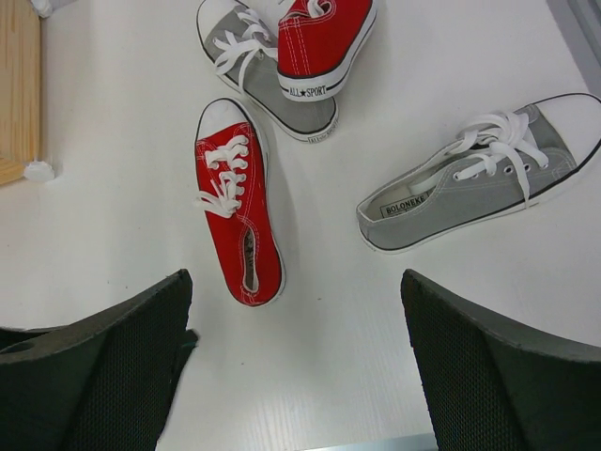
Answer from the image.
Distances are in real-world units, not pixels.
The distance of the point at 94,133 from the point at 140,363 is about fifty-two centimetres.
Depth comparison of the point at 453,196 and the point at 539,47: the farther is the point at 539,47.
The real-world distance between the point at 539,47 and the point at 299,355 is approximately forty-two centimetres.
From the viewpoint of this photo, the point at 131,169 is forty-nine centimetres away.
The distance between the lens and the point at 140,363 is ten centimetres.
The point at 299,355 sits thirty-eight centimetres from the camera.
Along the camera's viewing axis, the point at 245,379 is thirty-nine centimetres out.
